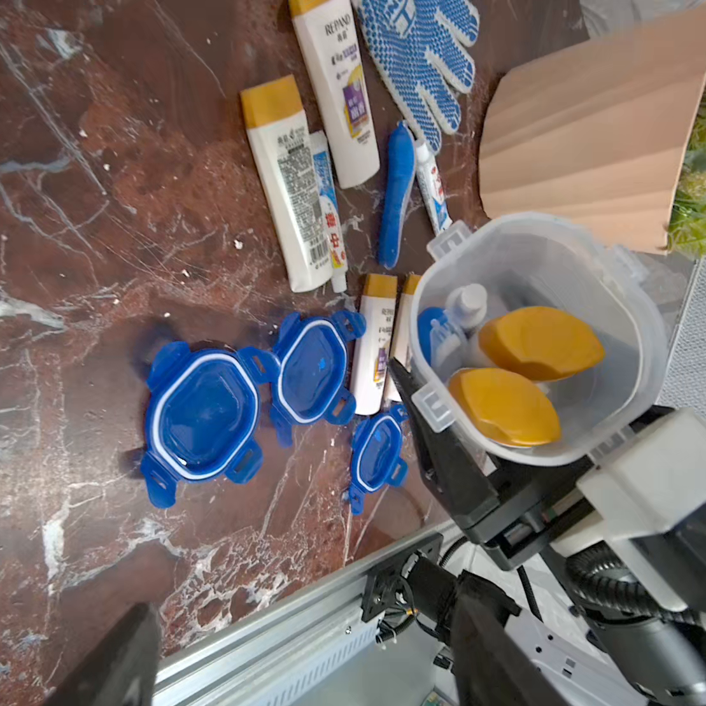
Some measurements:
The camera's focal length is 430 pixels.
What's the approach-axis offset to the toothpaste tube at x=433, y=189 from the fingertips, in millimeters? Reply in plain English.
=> Depth-wise, along the approach, the toothpaste tube at x=433, y=189 lies in front of the fingers by 372 mm.
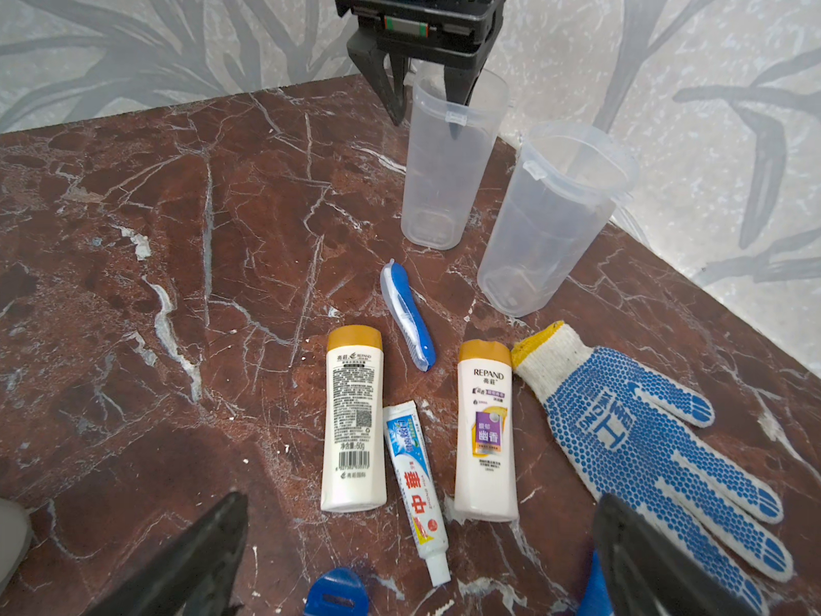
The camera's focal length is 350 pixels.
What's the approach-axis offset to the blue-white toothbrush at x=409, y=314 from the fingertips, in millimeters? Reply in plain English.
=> Depth-wise, along the approach, the blue-white toothbrush at x=409, y=314 lies in front of the fingers by 201 mm.
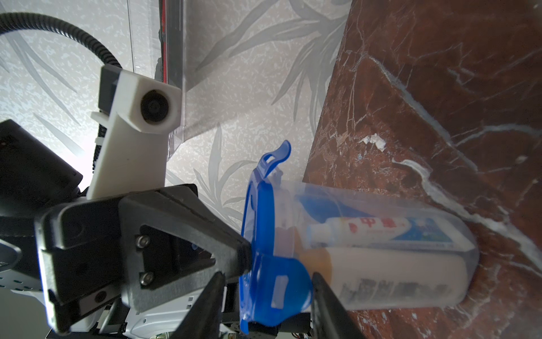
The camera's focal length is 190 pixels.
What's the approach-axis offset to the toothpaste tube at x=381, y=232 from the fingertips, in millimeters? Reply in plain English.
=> Depth-wise, along the approach, the toothpaste tube at x=381, y=232 lies in front of the fingers by 26 mm.
